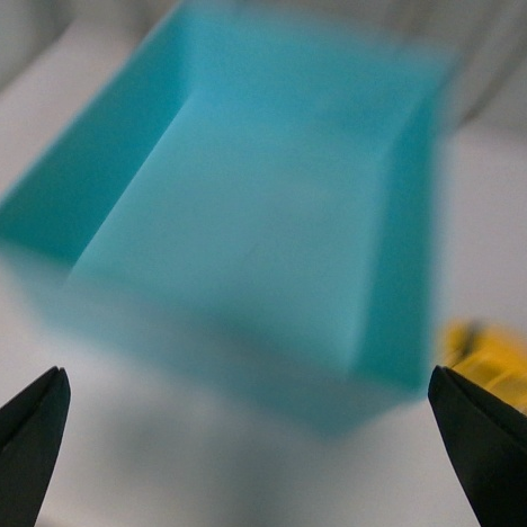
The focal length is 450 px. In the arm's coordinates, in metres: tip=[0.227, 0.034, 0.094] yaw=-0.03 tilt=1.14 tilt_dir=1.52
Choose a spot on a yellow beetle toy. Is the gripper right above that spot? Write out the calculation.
Yellow beetle toy: pixel (498, 366)
Where the gripper would land: (193, 506)
Gap right in the image ≈ 0.192 m
Gap up in the image ≈ 0.078 m
Image right, in the arm's axes = (cos(yaw), sin(yaw)) = (cos(-0.03), sin(-0.03)) = (1.000, -0.030)
Image up, in the arm's axes = (-sin(yaw), cos(yaw)) = (0.030, 1.000)
Move = gap right × image right + gap up × image up = 0.192 × (1.000, -0.030) + 0.078 × (0.030, 1.000) = (0.194, 0.072) m
New position = tip + move = (0.227, 0.034) + (0.194, 0.072) = (0.421, 0.106) m
Length of the move = √(0.194² + 0.072²) = 0.207 m
Lined up (within 0.02 m)? 0.207 ≥ 0.02, so no
